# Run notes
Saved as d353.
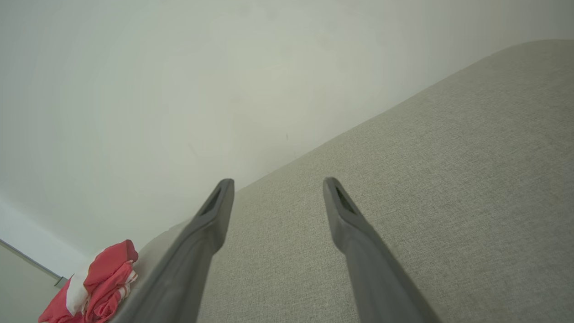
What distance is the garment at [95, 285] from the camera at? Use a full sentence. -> From the lens, the garment at [95, 285] is about 16.1 inches away.
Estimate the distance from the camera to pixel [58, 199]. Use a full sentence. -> The z-distance from the camera to pixel [58, 199] is 33.1 inches.
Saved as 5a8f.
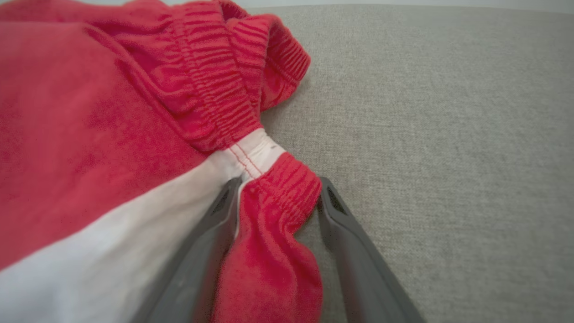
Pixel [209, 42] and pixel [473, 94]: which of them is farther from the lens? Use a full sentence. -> Between pixel [209, 42] and pixel [473, 94], the one lying at greater depth is pixel [473, 94].
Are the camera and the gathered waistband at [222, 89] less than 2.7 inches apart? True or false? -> false
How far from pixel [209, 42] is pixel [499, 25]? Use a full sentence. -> The vector from pixel [499, 25] to pixel [209, 42] has a length of 10.8 inches.
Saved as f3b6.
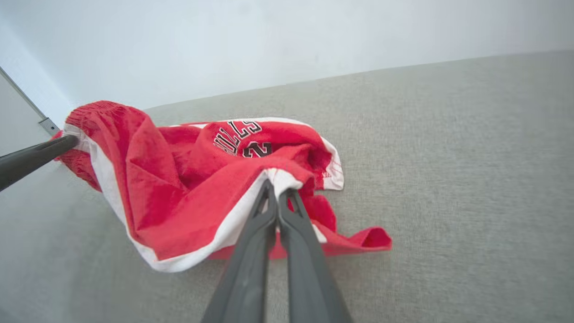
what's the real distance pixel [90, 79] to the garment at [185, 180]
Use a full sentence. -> The actual distance between pixel [90, 79] and the garment at [185, 180] is close to 40.1 inches.
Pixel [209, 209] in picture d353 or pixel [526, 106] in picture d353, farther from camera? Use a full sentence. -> Of pixel [209, 209] in picture d353 and pixel [526, 106] in picture d353, the more remote from the camera is pixel [526, 106] in picture d353.
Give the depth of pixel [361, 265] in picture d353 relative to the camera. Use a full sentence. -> The depth at pixel [361, 265] in picture d353 is 2.7 inches.
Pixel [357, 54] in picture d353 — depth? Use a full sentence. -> The range from the camera to pixel [357, 54] in picture d353 is 21.0 inches.
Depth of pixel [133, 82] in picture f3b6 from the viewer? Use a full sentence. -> The photo places pixel [133, 82] in picture f3b6 at a depth of 32.2 inches.
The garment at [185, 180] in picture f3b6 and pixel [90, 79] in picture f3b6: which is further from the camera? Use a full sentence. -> Of the pair the garment at [185, 180] in picture f3b6 and pixel [90, 79] in picture f3b6, the one farther out is pixel [90, 79] in picture f3b6.
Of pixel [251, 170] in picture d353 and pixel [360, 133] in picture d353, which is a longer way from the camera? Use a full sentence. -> Of pixel [251, 170] in picture d353 and pixel [360, 133] in picture d353, the more distant from the viewpoint is pixel [251, 170] in picture d353.
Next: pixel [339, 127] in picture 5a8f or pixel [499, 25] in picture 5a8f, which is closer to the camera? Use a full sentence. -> Of the two, pixel [339, 127] in picture 5a8f and pixel [499, 25] in picture 5a8f, the one nearest the camera is pixel [339, 127] in picture 5a8f.
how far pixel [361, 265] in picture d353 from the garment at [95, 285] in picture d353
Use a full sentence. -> distance from pixel [361, 265] in picture d353 to the garment at [95, 285] in picture d353 is roughly 22.0 inches
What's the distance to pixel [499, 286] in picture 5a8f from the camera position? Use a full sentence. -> The camera is separated from pixel [499, 286] in picture 5a8f by 3.0 inches.
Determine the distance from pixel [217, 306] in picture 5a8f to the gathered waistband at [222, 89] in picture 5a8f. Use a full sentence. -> As the crow flies, pixel [217, 306] in picture 5a8f to the gathered waistband at [222, 89] in picture 5a8f is 3.1 inches.
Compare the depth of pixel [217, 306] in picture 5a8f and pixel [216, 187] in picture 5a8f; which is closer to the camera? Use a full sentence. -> Out of pixel [217, 306] in picture 5a8f and pixel [216, 187] in picture 5a8f, closest to the camera is pixel [217, 306] in picture 5a8f.
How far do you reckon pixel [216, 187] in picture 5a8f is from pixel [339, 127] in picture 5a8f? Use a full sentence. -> The actual distance between pixel [216, 187] in picture 5a8f and pixel [339, 127] in picture 5a8f is close to 2.8 inches.
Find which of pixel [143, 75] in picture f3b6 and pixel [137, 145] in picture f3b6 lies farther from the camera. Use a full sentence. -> Comparing how far pixel [143, 75] in picture f3b6 and pixel [137, 145] in picture f3b6 are from the camera, the farther is pixel [143, 75] in picture f3b6.
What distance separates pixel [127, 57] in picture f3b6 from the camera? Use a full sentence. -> From the lens, pixel [127, 57] in picture f3b6 is about 29.6 inches away.
